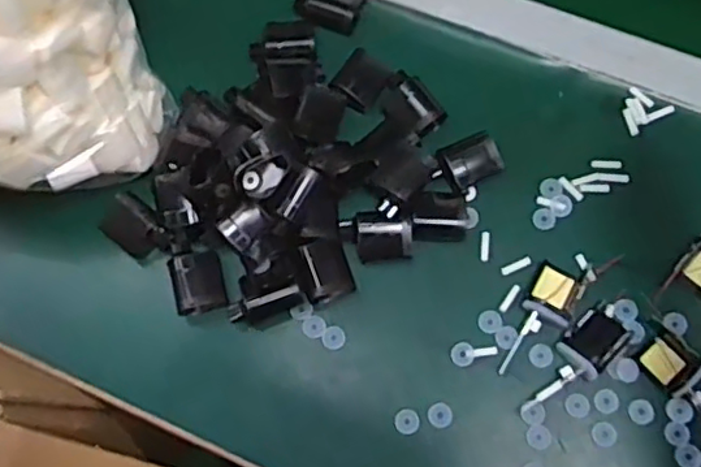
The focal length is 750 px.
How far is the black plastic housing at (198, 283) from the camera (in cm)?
57.8
